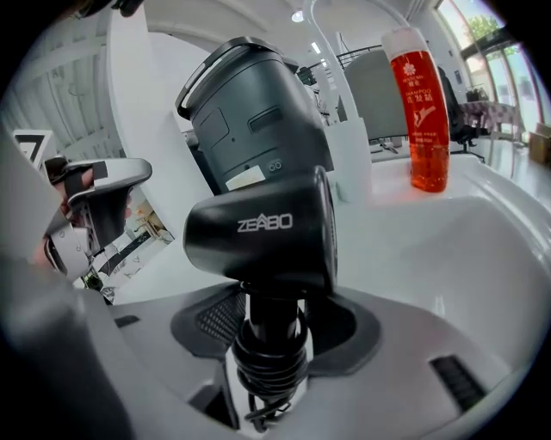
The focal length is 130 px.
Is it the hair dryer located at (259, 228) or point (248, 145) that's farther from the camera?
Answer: Point (248, 145) is the more distant one.
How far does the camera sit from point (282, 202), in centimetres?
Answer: 8.1 centimetres, roughly.
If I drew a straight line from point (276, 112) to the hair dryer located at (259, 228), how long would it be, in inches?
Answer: 16.9 inches
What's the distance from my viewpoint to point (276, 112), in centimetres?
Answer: 34.3 centimetres from the camera.
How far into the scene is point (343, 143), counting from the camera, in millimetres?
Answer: I'd say 140 millimetres.
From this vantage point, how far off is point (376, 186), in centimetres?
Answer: 16.6 centimetres.
